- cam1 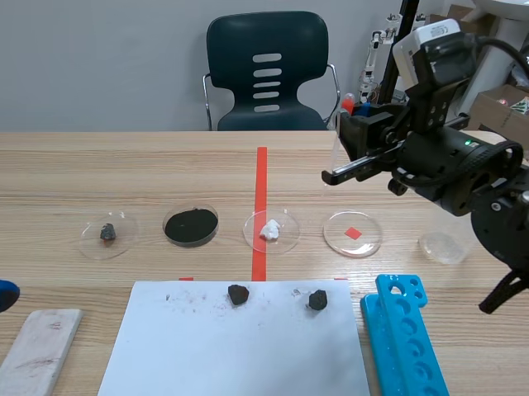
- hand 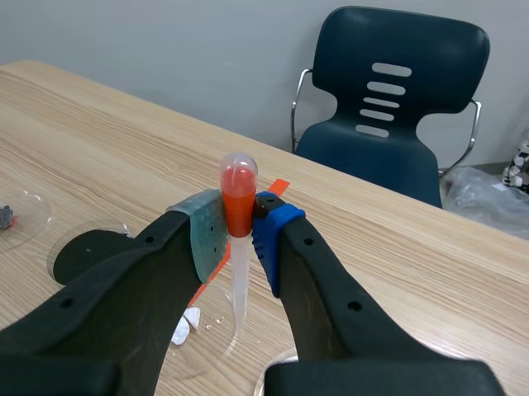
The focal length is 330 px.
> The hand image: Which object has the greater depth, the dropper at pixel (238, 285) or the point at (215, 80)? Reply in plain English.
Of the dropper at pixel (238, 285) and the point at (215, 80), the one sitting further away is the point at (215, 80).
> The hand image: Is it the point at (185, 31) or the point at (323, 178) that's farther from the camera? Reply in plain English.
Of the point at (185, 31) and the point at (323, 178), the more distant from the viewpoint is the point at (185, 31).
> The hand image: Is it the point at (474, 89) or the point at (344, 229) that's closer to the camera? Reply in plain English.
Measured from the camera, the closer of the point at (474, 89) and the point at (344, 229) is the point at (344, 229).
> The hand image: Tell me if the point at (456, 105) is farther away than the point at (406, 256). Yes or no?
yes
